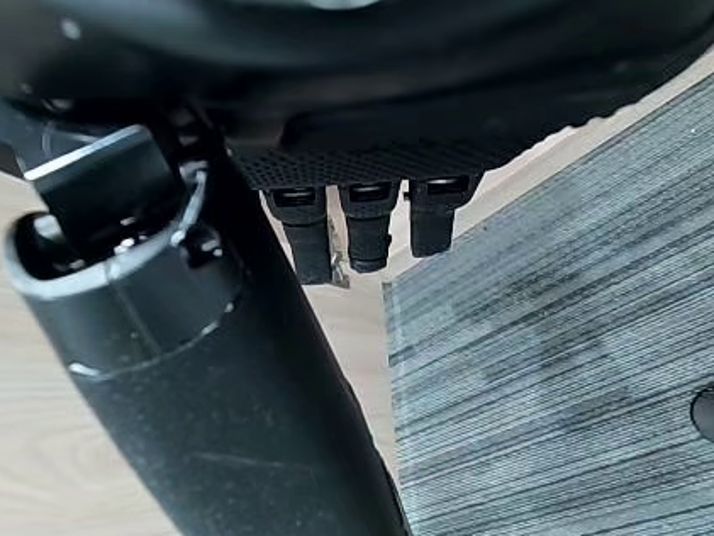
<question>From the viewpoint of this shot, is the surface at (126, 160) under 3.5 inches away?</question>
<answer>Yes.</answer>
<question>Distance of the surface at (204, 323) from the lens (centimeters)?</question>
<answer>It's 6.7 centimeters away.</answer>
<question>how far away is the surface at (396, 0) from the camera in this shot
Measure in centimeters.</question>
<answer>5.0 centimeters or so.</answer>
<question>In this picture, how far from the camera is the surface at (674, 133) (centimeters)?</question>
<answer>I'd say 61.2 centimeters.</answer>
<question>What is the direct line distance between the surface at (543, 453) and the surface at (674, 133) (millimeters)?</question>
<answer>388 millimeters or so.</answer>
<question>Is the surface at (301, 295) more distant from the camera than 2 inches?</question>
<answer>Yes.</answer>
